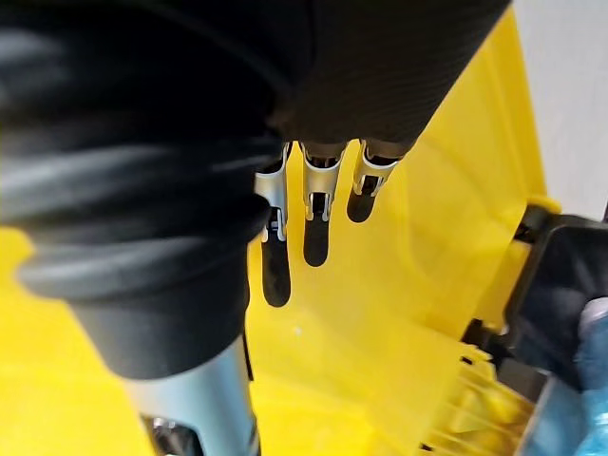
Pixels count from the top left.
The nearer to the camera, of the point at [69, 327] and the point at [220, 356], is the point at [220, 356].
From the viewpoint of this photo, the point at [316, 250] is 17 cm away.
From where the picture was taken, the point at [240, 313] is about 7 cm away.
Measured in 3D, the distance from the point at [240, 313] to the point at [419, 96] is 7 cm.
In camera coordinates, the point at [419, 96] has a depth of 7 cm.
